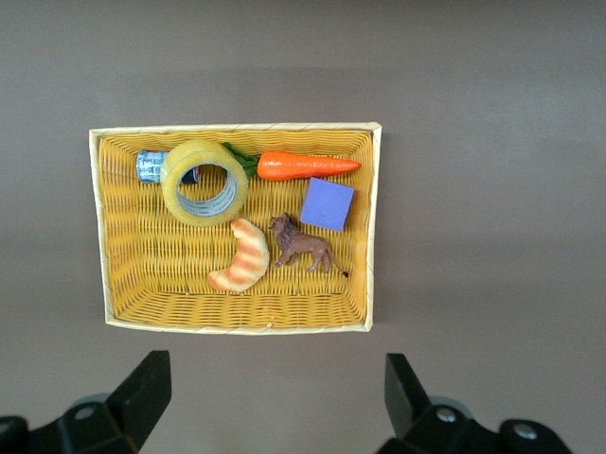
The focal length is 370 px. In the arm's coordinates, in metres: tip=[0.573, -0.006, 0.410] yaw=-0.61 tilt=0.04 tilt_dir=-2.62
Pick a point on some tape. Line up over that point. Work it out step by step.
Tape: at (173, 186)
Going straight down, the gripper lands at: (299, 230)
Error right in the image ≈ -0.158 m
Error up in the image ≈ 0.069 m
Image right, in the arm's axes = (cos(yaw), sin(yaw)) = (cos(-0.61), sin(-0.61)) = (0.820, -0.573)
Image up, in the arm's axes = (-sin(yaw), cos(yaw)) = (0.573, 0.820)
Move = error right × image right + error up × image up = -0.158 × (0.820, -0.573) + 0.069 × (0.573, 0.820) = (-0.090, 0.147) m
New position = tip + move = (0.573, -0.006) + (-0.090, 0.147) = (0.483, 0.141) m
Length of the move = √((-0.090)² + 0.147²) = 0.172 m
Lined up before the move (within 0.02 m)? 0.172 ≥ 0.02, so no
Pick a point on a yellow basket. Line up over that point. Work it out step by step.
Yellow basket: at (237, 130)
Going straight down, the gripper lands at: (299, 230)
Error right in the image ≈ -0.081 m
Error up in the image ≈ 0.142 m
Image right, in the arm's axes = (cos(yaw), sin(yaw)) = (cos(-0.61), sin(-0.61)) = (0.820, -0.573)
Image up, in the arm's axes = (-sin(yaw), cos(yaw)) = (0.573, 0.820)
Move = error right × image right + error up × image up = -0.081 × (0.820, -0.573) + 0.142 × (0.573, 0.820) = (0.015, 0.163) m
New position = tip + move = (0.573, -0.006) + (0.015, 0.163) = (0.588, 0.157) m
Length of the move = √(0.015² + 0.163²) = 0.164 m
Lined up before the move (within 0.02 m)? 0.164 ≥ 0.02, so no
